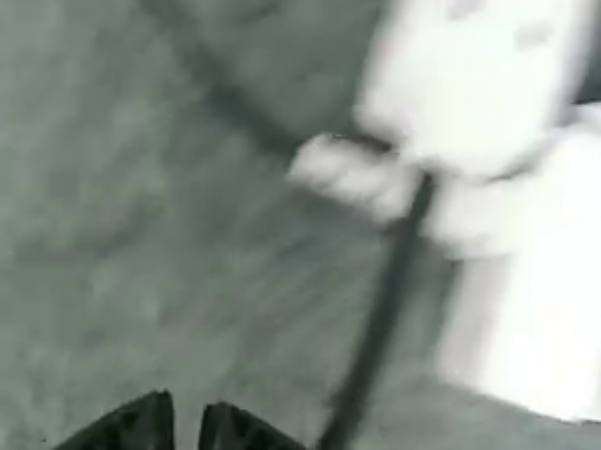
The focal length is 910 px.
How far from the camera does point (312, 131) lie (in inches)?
6.84

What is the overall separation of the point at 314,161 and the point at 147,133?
0.034 m

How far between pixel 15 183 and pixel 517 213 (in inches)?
3.53

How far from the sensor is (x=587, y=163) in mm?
147

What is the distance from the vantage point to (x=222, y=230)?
17.1cm

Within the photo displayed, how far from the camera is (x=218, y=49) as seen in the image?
173mm

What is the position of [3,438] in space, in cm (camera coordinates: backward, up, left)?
(-16.5, -4.0, 5.5)

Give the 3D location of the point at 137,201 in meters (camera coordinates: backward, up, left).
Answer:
(-0.170, 0.004, 0.031)

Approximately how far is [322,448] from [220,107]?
68 mm

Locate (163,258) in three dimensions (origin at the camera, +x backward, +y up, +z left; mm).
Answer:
(-170, -6, 26)

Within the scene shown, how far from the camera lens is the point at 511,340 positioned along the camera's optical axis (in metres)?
0.147

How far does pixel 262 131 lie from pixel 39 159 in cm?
4.2

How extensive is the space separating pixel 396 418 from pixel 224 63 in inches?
2.95

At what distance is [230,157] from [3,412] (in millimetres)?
64

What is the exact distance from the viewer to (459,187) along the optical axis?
6.15 inches

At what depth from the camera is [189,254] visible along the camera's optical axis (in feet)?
0.559

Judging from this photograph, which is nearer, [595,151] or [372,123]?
[595,151]

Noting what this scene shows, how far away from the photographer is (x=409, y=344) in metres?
0.174

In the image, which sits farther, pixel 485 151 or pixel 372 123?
pixel 372 123

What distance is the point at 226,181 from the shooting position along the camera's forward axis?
172 mm

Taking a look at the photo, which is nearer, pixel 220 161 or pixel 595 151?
pixel 595 151
